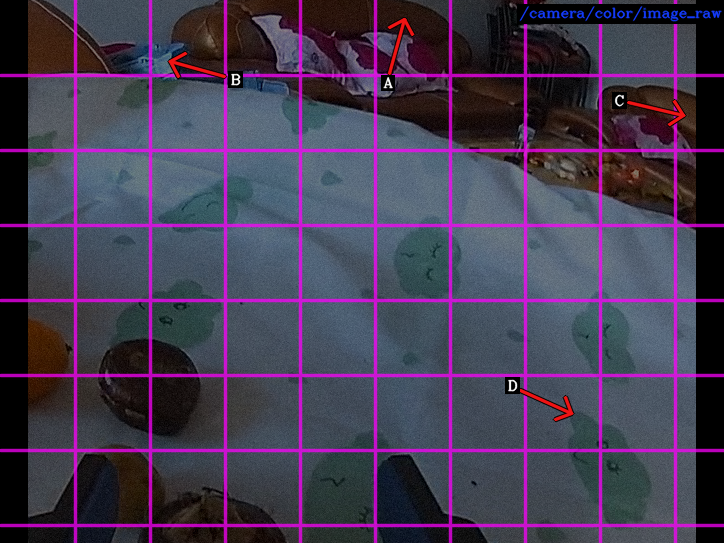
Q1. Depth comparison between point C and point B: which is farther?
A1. point C

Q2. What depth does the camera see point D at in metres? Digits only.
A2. 0.25

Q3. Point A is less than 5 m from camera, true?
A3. Yes.

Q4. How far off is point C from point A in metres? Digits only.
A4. 1.89

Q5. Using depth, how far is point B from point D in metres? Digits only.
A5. 1.33

